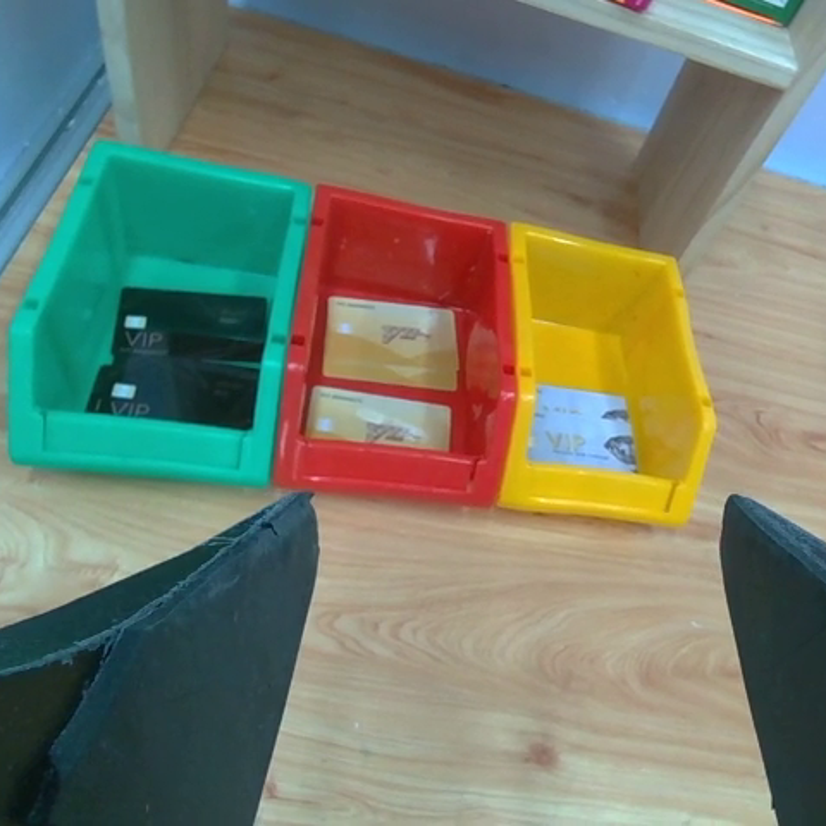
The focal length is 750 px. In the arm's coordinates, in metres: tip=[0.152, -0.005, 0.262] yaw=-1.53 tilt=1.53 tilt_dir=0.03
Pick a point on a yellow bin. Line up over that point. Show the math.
Yellow bin: at (694, 413)
Going straight down, the gripper lands at: (365, 769)
Gap right in the image ≈ 0.160 m
Gap up in the image ≈ 0.191 m
Image right, in the arm's axes = (cos(yaw), sin(yaw)) = (cos(-1.53), sin(-1.53)) = (0.041, -0.999)
Image up, in the arm's axes = (-sin(yaw), cos(yaw)) = (0.999, 0.041)
Move = gap right × image right + gap up × image up = 0.160 × (0.041, -0.999) + 0.191 × (0.999, 0.041) = (0.197, -0.152) m
New position = tip + move = (0.152, -0.005) + (0.197, -0.152) = (0.349, -0.157) m
Distance to move = √(0.197² + (-0.152)²) = 0.249 m
Already lined up (within 0.02 m)? 0.249 ≥ 0.02, so no
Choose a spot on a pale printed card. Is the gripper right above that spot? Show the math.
Pale printed card: at (582, 431)
Going straight down, the gripper lands at: (365, 769)
Gap right in the image ≈ 0.114 m
Gap up in the image ≈ 0.213 m
Image right, in the arm's axes = (cos(yaw), sin(yaw)) = (cos(-1.53), sin(-1.53)) = (0.041, -0.999)
Image up, in the arm's axes = (-sin(yaw), cos(yaw)) = (0.999, 0.041)
Move = gap right × image right + gap up × image up = 0.114 × (0.041, -0.999) + 0.213 × (0.999, 0.041) = (0.217, -0.105) m
New position = tip + move = (0.152, -0.005) + (0.217, -0.105) = (0.369, -0.110) m
Distance to move = √(0.217² + (-0.105)²) = 0.241 m
Lined up (within 0.02 m)? 0.241 ≥ 0.02, so no
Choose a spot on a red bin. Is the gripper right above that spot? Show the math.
Red bin: at (298, 431)
Going straight down, the gripper lands at: (365, 769)
Gap right in the image ≈ -0.059 m
Gap up in the image ≈ 0.147 m
Image right, in the arm's axes = (cos(yaw), sin(yaw)) = (cos(-1.53), sin(-1.53)) = (0.041, -0.999)
Image up, in the arm's axes = (-sin(yaw), cos(yaw)) = (0.999, 0.041)
Move = gap right × image right + gap up × image up = -0.059 × (0.041, -0.999) + 0.147 × (0.999, 0.041) = (0.144, 0.065) m
New position = tip + move = (0.152, -0.005) + (0.144, 0.065) = (0.296, 0.060) m
Distance to move = √(0.144² + 0.065²) = 0.158 m
Lined up (within 0.02 m)? 0.158 ≥ 0.02, so no
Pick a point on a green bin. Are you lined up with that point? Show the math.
Green bin: at (57, 343)
Going straight down, the gripper lands at: (365, 769)
Gap right in the image ≈ -0.183 m
Gap up in the image ≈ 0.176 m
Image right, in the arm's axes = (cos(yaw), sin(yaw)) = (cos(-1.53), sin(-1.53)) = (0.041, -0.999)
Image up, in the arm's axes = (-sin(yaw), cos(yaw)) = (0.999, 0.041)
Move = gap right × image right + gap up × image up = -0.183 × (0.041, -0.999) + 0.176 × (0.999, 0.041) = (0.168, 0.190) m
New position = tip + move = (0.152, -0.005) + (0.168, 0.190) = (0.320, 0.185) m
Distance to move = √(0.168² + 0.190²) = 0.254 m
Lined up (within 0.02 m)? 0.254 ≥ 0.02, so no
